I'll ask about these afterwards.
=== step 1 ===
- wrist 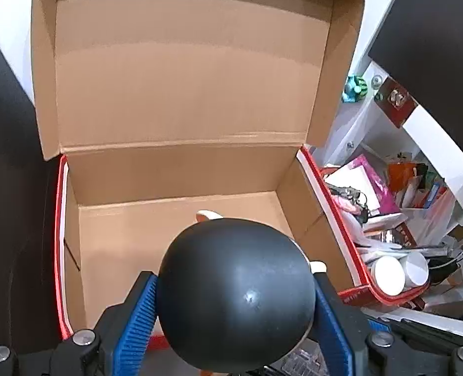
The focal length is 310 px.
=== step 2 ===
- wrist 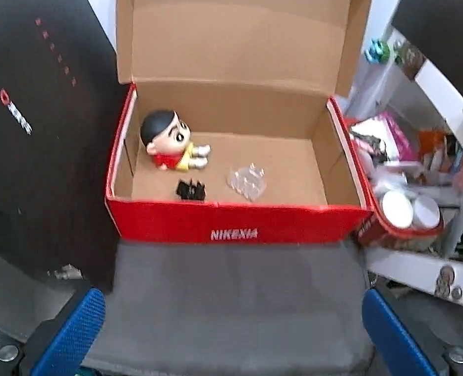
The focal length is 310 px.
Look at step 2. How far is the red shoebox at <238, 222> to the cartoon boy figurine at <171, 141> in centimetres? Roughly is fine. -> Between the red shoebox at <238, 222> and the cartoon boy figurine at <171, 141>, the distance is 15 cm.
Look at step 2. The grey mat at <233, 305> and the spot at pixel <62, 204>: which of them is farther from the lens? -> Seen from the camera, of the grey mat at <233, 305> and the spot at pixel <62, 204> the further one is the grey mat at <233, 305>.
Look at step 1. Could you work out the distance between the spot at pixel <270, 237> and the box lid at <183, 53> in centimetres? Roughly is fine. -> The real-world distance between the spot at pixel <270, 237> and the box lid at <183, 53> is approximately 26 cm.
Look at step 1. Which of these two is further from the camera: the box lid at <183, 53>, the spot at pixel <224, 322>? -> Out of the box lid at <183, 53> and the spot at pixel <224, 322>, the one further from the camera is the box lid at <183, 53>.
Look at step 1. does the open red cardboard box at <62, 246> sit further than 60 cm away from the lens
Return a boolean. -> False
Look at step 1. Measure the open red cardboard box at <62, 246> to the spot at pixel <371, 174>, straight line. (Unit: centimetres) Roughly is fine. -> The vector from the open red cardboard box at <62, 246> to the spot at pixel <371, 174> has a length of 42 cm.
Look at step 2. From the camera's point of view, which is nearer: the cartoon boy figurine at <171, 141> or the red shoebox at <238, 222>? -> Out of the cartoon boy figurine at <171, 141> and the red shoebox at <238, 222>, closest to the camera is the red shoebox.
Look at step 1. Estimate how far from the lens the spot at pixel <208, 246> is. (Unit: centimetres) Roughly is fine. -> The estimated depth of the spot at pixel <208, 246> from the camera is 10 cm.
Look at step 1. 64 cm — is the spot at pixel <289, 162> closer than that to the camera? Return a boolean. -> True
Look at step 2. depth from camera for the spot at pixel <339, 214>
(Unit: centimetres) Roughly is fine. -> The range from the camera to the spot at pixel <339, 214> is 35 cm.
